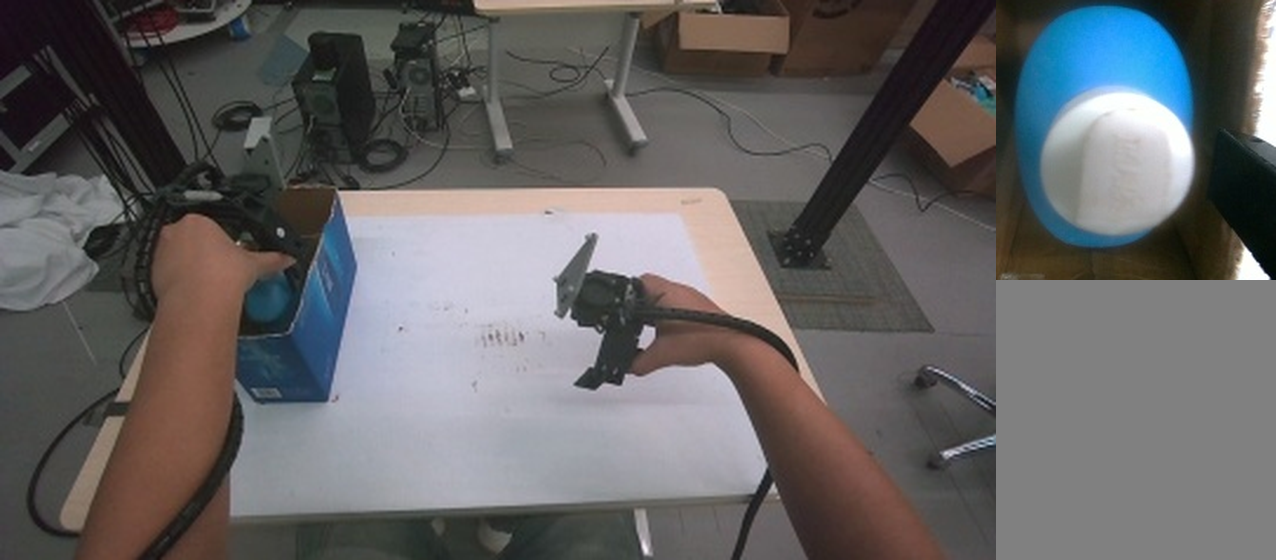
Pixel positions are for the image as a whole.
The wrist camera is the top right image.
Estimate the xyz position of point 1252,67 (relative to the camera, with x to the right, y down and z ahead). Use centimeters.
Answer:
(3.2, -2.0, 10.1)

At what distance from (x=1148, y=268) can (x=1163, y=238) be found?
0.019 metres

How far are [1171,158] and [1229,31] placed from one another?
0.061 m

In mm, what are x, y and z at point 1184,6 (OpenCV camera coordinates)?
(20, -57, 148)

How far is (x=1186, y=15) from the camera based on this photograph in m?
0.146

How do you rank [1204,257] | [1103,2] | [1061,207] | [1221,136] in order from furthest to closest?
1. [1103,2]
2. [1204,257]
3. [1221,136]
4. [1061,207]

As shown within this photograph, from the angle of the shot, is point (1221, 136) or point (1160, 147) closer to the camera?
point (1160, 147)

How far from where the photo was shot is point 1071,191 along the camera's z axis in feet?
0.214

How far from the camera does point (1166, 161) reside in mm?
68

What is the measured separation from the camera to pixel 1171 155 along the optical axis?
0.223 ft

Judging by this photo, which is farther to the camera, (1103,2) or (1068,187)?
(1103,2)

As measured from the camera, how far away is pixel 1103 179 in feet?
0.221

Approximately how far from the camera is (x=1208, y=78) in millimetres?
129

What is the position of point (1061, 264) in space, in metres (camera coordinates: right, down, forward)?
(-0.036, 0.061, 0.158)

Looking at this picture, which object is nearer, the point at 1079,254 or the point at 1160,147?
the point at 1160,147

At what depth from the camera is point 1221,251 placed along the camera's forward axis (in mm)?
106

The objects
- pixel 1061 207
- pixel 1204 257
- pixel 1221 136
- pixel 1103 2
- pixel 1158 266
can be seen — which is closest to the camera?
pixel 1061 207

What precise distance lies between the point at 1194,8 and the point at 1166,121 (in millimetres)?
87

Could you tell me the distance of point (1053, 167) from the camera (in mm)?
68

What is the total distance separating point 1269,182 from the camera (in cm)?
8.1

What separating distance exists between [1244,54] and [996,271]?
0.124 metres
